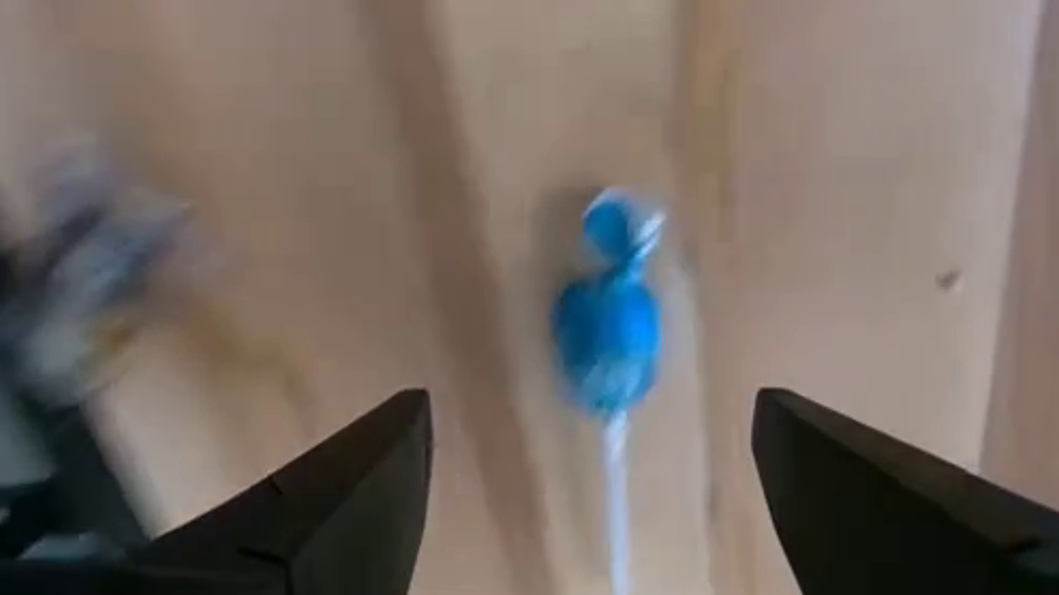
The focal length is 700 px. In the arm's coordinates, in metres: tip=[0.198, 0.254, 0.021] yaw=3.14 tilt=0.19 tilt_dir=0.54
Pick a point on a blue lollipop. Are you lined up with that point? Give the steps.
Blue lollipop: at (604, 341)
Going straight down, the gripper lands at: (614, 360)
Gap right in the picture ≈ -0.002 m
Gap up in the picture ≈ 0.003 m
Picture right, in the arm's axes = (cos(yaw), sin(yaw)) = (cos(3.14), sin(3.14)) = (-1.000, 0.002)
Picture up, in the arm's axes = (-sin(yaw), cos(yaw)) = (-0.002, -1.000)
Move = gap right × picture right + gap up × picture up = -0.002 × (-1.000, 0.002) + 0.003 × (-0.002, -1.000) = (0.002, -0.003) m
Target = tip + move = (0.198, 0.254) + (0.002, -0.003) = (0.200, 0.251) m
Distance to move = √(0.002² + (-0.003)²) = 0.004 m
Lined up (within 0.02 m)? 0.004 < 0.02, so yes
